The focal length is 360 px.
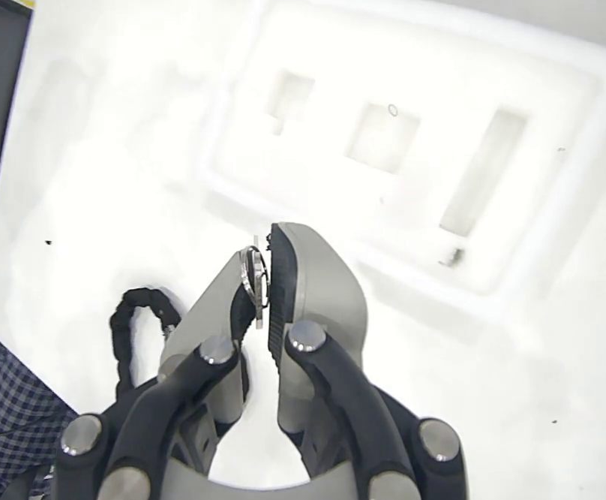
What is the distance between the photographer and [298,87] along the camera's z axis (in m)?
0.320

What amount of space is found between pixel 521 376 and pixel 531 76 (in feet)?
0.790

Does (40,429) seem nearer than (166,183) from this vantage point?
No

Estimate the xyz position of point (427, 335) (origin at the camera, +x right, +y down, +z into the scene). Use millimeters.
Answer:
(112, 80, 333)

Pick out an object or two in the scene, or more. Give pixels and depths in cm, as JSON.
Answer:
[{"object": "key", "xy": [253, 277], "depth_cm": 10.9}, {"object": "white foam tray", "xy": [584, 93], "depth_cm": 25.1}]

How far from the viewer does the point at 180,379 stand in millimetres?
77

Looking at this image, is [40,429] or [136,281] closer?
[136,281]

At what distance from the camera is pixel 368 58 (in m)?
0.296

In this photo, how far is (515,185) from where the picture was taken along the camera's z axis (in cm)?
27.4

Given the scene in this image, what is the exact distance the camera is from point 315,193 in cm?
32.0

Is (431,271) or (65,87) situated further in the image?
(65,87)

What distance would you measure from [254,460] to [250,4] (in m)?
0.481

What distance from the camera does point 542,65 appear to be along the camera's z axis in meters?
0.258

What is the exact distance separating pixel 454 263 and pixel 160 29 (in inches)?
16.03

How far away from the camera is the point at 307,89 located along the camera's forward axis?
317mm

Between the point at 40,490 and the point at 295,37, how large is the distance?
3.201 feet

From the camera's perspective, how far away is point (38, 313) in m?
0.509

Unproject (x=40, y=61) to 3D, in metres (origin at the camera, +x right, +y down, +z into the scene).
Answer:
(-0.382, -0.276, 0.471)
